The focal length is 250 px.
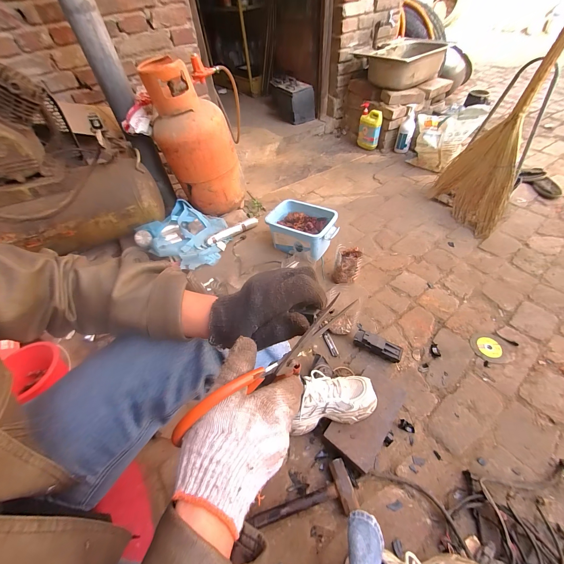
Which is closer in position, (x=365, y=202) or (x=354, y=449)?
(x=354, y=449)

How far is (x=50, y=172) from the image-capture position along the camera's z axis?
2.896ft

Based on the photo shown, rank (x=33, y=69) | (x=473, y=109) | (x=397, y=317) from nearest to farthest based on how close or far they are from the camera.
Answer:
1. (x=397, y=317)
2. (x=33, y=69)
3. (x=473, y=109)

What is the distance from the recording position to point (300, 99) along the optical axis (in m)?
1.698

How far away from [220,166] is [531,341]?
4.209ft

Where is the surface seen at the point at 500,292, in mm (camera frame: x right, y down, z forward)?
(756, 36, 878)

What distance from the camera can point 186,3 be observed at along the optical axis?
1083 mm

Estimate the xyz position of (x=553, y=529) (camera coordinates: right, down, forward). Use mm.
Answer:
(533, 485, 497)

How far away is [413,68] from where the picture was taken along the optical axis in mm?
1361

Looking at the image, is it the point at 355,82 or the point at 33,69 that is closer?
the point at 33,69

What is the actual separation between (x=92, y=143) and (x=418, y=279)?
1.465 metres

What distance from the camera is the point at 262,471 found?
0.213 metres

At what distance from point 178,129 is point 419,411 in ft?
4.140

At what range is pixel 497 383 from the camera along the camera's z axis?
68.8cm

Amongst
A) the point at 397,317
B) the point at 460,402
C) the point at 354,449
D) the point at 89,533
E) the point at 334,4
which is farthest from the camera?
the point at 334,4

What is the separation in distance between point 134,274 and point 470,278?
1069 mm

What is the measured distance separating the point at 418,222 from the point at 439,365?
0.672m

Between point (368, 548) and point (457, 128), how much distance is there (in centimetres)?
162.2

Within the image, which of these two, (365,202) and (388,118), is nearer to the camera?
(365,202)

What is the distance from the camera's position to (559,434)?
600mm

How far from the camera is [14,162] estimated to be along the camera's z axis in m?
0.806

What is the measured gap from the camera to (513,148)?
3.164 ft

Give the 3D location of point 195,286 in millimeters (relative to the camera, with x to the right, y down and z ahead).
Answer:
(-115, 6, 338)
